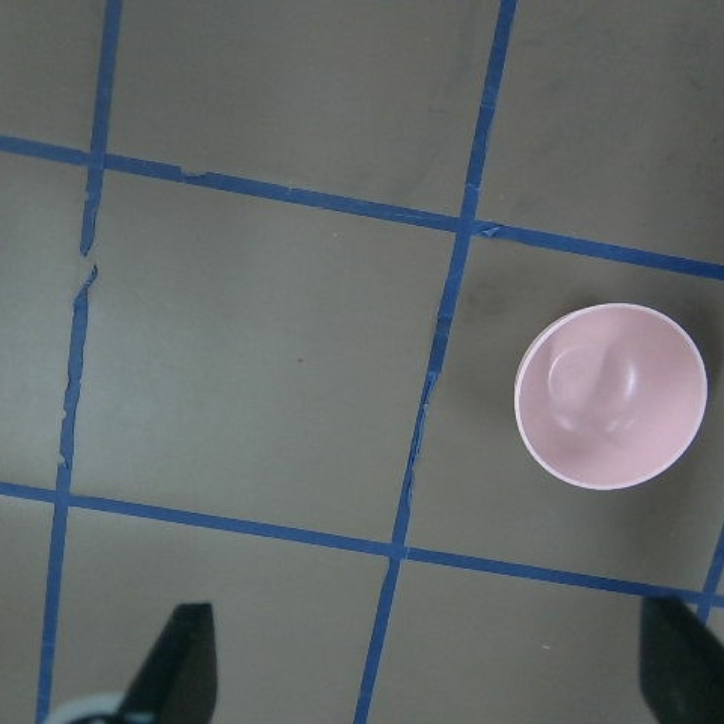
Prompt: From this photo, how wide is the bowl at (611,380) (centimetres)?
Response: Around 11.7 centimetres, I'd say.

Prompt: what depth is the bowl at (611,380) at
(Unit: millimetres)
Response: The camera is 481 millimetres from the bowl at (611,380).

